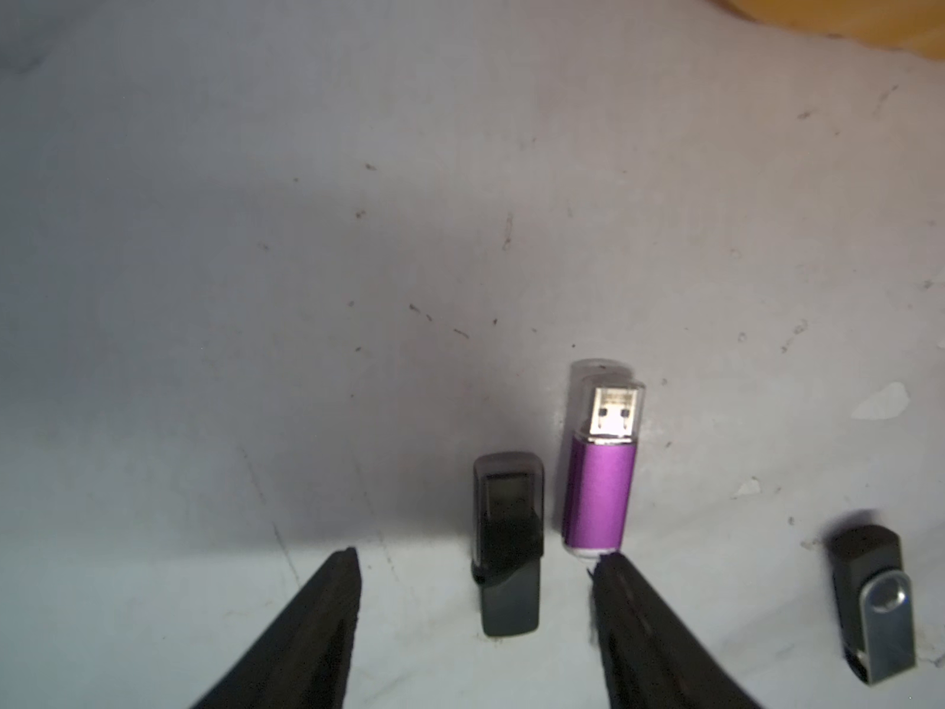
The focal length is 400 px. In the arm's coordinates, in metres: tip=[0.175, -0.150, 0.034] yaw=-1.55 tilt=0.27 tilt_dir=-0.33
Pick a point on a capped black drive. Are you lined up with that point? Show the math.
Capped black drive: at (508, 542)
Spot straight below the gripper: (478, 536)
Error right in the image ~ 0.008 m
Error up in the image ~ -0.001 m
Image right, in the arm's axes = (cos(yaw), sin(yaw)) = (cos(-1.55), sin(-1.55)) = (0.021, -1.000)
Image up, in the arm's axes = (-sin(yaw), cos(yaw)) = (1.000, 0.021)
Move = error right * image right + error up * image up = 0.008 * (0.021, -1.000) + (-0.001) * (1.000, 0.021) = (-0.001, -0.008) m
New position = tip + move = (0.175, -0.150) + (-0.001, -0.008) = (0.174, -0.158) m
Length of the move = sqrt((-0.001)**2 + (-0.008)**2) = 0.008 m
Lined up (within 0.02 m)? 0.008 < 0.02, so yes
